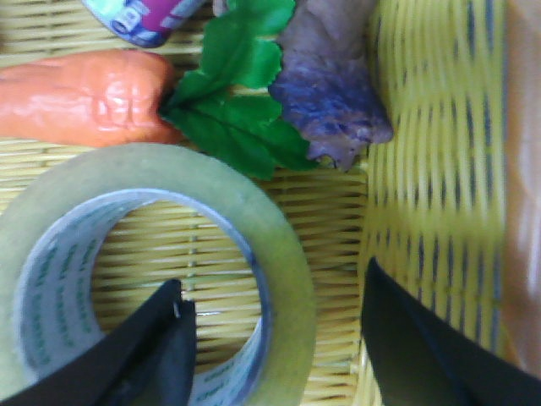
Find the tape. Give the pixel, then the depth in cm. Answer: (287,279), 13.1cm
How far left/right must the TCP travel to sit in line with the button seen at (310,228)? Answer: I'd need a view that shows the button, and this one doesn't.
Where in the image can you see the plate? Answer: I'd need a view that shows the plate, and this one doesn't.
